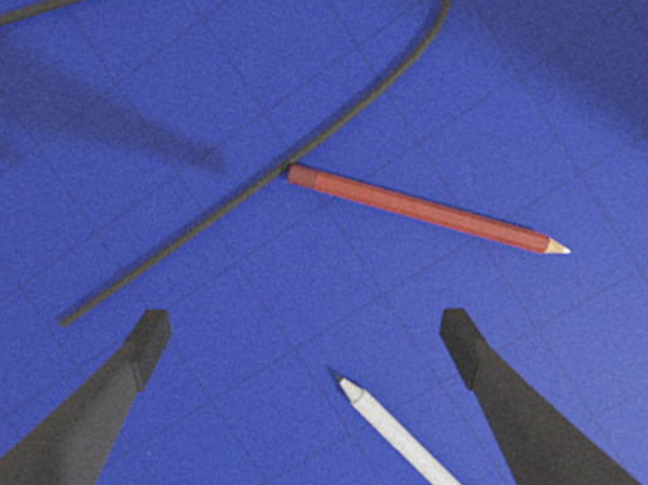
the pen @ (411,450) camera depth (metres) ... 0.20
the pencil @ (424,211) camera depth (metres) ... 0.18
the spot at pixel (83,178) camera depth (metres) ... 0.20
the spot at pixel (45,202) camera depth (metres) ... 0.20
the spot at pixel (519,216) camera depth (metres) ... 0.19
the spot at pixel (135,285) camera depth (metres) ... 0.20
the spot at pixel (558,18) distance from viewpoint (metres) ... 0.18
